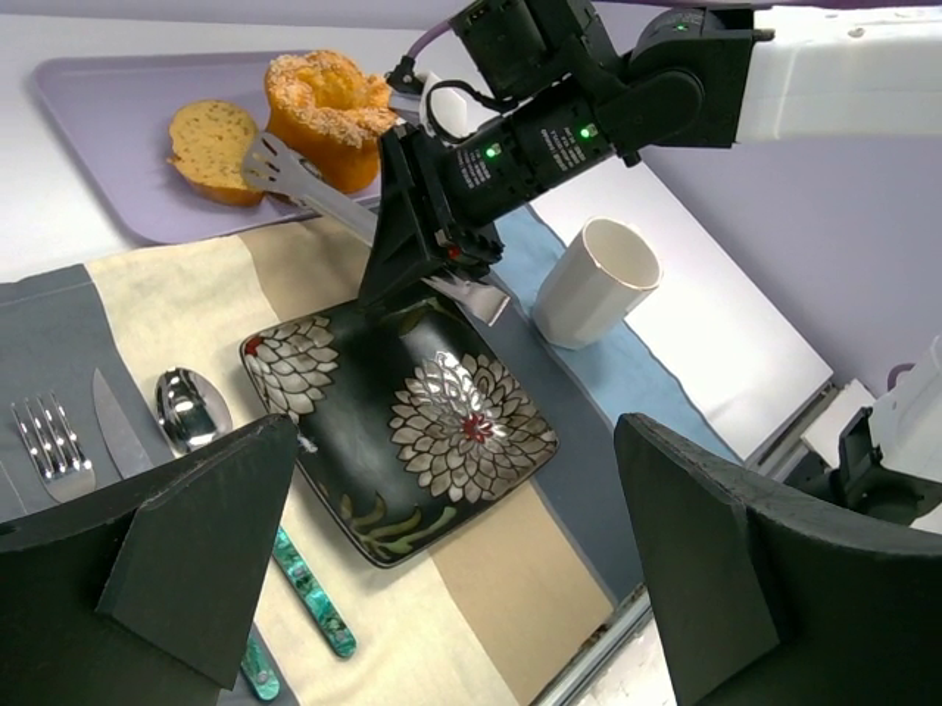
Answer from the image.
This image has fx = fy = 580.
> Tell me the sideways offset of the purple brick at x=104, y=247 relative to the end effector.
Not found.
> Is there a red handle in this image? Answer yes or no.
No.
> Locate a striped placemat and estimate the distance from the camera (inches).
x=162, y=294, 16.1 in
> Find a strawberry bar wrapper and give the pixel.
Not in this picture.
> At which pixel can you see a black floral plate, and how far away, in inches?
x=346, y=441, 16.0 in
